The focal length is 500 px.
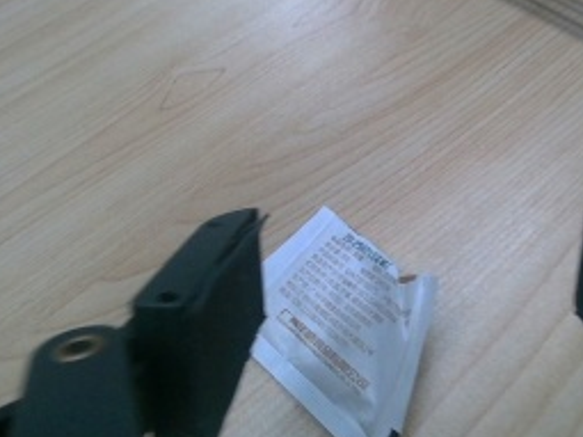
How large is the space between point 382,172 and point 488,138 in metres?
0.041

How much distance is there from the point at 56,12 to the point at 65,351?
9.13 inches

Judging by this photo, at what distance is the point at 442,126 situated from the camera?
179 mm

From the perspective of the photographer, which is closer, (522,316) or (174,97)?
(522,316)

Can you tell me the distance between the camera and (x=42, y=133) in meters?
0.211

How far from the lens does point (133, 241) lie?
6.94 inches

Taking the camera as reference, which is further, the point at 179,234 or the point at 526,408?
the point at 179,234

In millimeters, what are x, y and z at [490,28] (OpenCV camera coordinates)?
(85, -82, 202)

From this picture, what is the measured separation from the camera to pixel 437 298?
0.146 metres

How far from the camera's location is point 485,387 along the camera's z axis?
5.14 inches

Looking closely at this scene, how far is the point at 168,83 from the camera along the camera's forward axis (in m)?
0.215

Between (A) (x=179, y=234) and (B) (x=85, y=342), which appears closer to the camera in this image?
(B) (x=85, y=342)

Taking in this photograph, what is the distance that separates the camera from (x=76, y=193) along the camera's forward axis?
0.629ft

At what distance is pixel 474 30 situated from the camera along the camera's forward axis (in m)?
0.202

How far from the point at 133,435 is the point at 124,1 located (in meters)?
0.242

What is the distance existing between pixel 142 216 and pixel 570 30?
186 millimetres

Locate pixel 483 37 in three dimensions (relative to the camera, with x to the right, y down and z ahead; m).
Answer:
(0.081, -0.077, 0.199)
